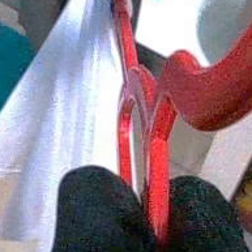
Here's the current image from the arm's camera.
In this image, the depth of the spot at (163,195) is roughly 0.085 m.
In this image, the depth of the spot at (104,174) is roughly 0.087 m.
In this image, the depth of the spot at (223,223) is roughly 0.079 m.
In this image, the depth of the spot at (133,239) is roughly 0.071 m.
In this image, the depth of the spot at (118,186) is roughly 0.083 m.
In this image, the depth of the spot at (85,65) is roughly 0.187 m.
